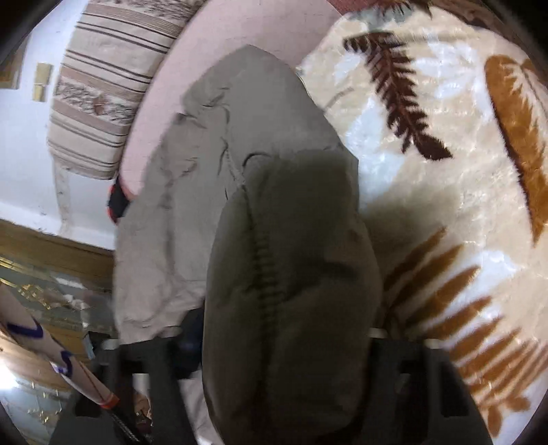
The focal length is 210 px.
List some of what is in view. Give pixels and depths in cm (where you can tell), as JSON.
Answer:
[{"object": "dark garment", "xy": [118, 202], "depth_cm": 67.4}, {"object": "blanket", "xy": [445, 154]}, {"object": "jacket", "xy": [284, 274], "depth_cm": 8.3}]

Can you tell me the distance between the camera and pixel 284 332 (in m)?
0.072

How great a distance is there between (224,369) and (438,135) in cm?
17.5

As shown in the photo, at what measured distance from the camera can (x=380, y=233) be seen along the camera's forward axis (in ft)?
0.396

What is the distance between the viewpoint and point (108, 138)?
1.213 feet

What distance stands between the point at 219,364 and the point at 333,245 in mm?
67

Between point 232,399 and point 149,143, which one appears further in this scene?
point 149,143

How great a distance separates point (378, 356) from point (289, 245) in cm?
5.7

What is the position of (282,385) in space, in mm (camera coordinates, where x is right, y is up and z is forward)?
(4, -54, 62)

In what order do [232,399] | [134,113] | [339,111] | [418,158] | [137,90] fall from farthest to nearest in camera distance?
[134,113], [137,90], [339,111], [418,158], [232,399]

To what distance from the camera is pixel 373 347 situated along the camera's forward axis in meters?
0.068

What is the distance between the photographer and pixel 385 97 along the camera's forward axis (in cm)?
12.4

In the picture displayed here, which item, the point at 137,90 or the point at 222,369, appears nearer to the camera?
the point at 222,369

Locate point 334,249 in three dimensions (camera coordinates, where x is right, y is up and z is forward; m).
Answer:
(0.026, -0.005, 0.083)

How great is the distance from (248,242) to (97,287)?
1485 mm

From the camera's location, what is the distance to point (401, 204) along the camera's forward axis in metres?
0.112

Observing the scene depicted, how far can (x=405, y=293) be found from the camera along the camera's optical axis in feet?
0.332

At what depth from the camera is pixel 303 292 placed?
0.078 m
